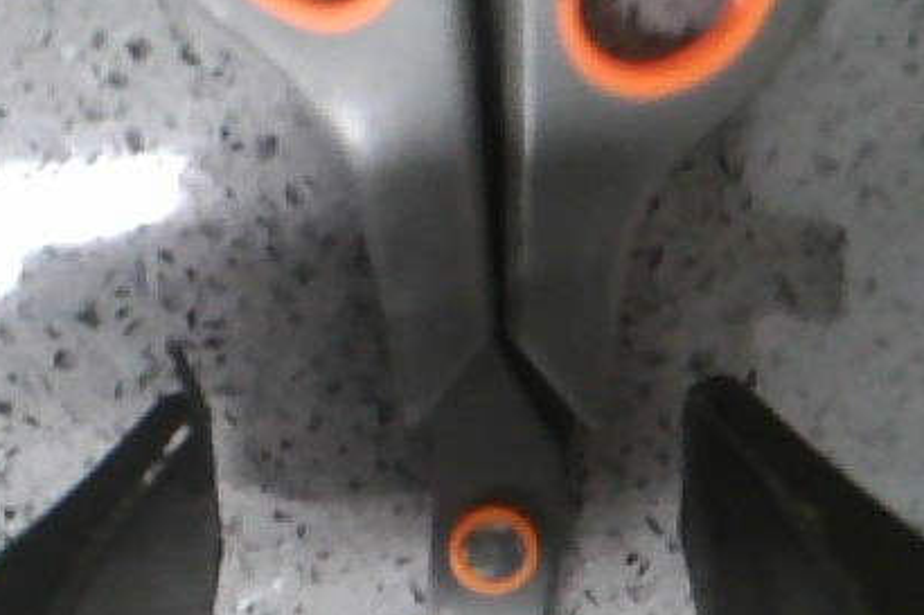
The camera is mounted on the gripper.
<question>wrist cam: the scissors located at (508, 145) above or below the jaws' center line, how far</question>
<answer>up: 3.1 cm</answer>
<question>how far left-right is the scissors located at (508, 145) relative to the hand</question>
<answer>right: 0.6 cm</answer>
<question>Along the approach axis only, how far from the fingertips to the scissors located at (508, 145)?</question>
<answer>1.4 cm</answer>
